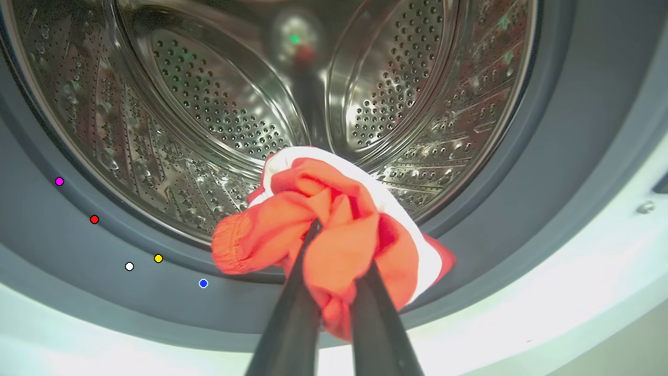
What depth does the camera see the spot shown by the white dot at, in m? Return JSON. {"estimate_m": 0.190}
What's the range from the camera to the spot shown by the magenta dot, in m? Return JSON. {"estimate_m": 0.182}
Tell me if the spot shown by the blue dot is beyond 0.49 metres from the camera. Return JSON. {"estimate": false}
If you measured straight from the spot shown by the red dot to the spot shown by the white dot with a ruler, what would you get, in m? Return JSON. {"estimate_m": 0.048}
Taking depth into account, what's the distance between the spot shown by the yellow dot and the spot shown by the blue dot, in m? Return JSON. {"estimate_m": 0.044}
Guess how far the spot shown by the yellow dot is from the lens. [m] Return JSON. {"estimate_m": 0.210}
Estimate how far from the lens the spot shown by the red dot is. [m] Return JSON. {"estimate_m": 0.193}
